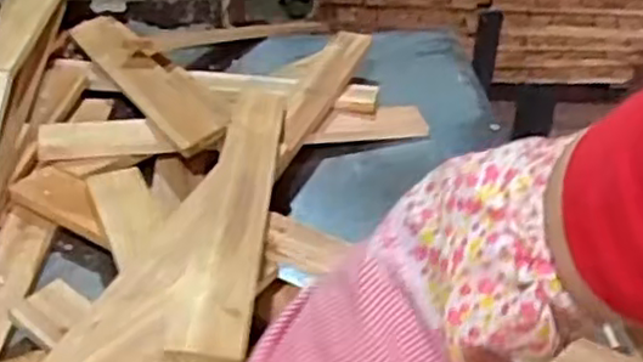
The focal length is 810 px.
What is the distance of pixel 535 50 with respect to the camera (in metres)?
2.093

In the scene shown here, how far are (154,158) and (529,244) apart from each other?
2.360 ft

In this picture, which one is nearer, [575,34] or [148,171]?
[148,171]

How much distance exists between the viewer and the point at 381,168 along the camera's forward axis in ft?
3.312

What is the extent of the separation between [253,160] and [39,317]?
26.8 centimetres

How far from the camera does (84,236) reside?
87.4cm

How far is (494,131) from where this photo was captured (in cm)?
106.6

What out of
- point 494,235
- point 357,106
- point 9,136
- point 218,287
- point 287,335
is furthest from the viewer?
point 357,106

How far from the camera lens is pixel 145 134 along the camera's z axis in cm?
99.3

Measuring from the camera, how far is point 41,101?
106.6 cm

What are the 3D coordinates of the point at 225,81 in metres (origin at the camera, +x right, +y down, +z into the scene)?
(-0.132, -0.136, 1.118)

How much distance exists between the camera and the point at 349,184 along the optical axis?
3.235 ft

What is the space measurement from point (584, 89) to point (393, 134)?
128.5cm

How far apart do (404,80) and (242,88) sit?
0.234 meters

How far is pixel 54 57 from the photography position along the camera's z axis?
1233 mm

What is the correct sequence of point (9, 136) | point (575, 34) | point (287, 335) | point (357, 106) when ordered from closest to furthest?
point (287, 335)
point (9, 136)
point (357, 106)
point (575, 34)

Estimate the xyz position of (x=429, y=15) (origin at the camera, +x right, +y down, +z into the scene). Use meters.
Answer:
(0.282, -0.432, 2.099)

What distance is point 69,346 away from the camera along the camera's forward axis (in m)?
0.698

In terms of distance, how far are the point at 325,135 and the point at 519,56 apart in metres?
1.235

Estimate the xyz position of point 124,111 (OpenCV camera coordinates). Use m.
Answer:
(-0.267, -0.095, 1.107)

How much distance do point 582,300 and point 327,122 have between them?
71.7 centimetres

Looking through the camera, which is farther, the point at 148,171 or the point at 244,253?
the point at 148,171

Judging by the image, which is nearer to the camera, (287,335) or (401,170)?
(287,335)
